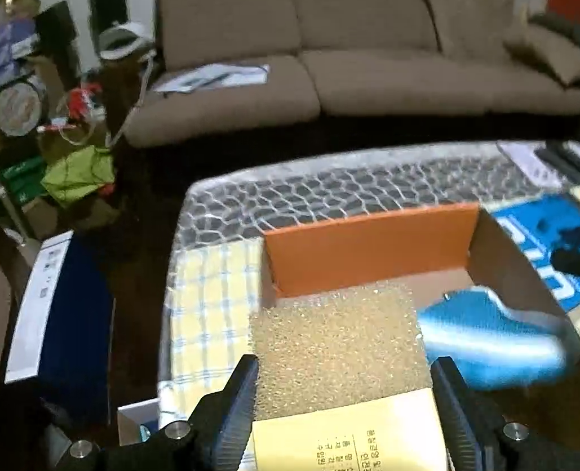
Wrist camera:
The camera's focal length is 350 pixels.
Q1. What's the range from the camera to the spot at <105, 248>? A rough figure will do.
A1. 1099 mm

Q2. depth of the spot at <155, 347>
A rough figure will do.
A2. 795 mm

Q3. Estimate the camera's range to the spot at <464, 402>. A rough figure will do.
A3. 75 mm

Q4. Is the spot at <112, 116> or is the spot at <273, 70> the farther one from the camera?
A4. the spot at <273, 70>

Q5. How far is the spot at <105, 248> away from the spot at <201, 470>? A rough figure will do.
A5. 1212 mm

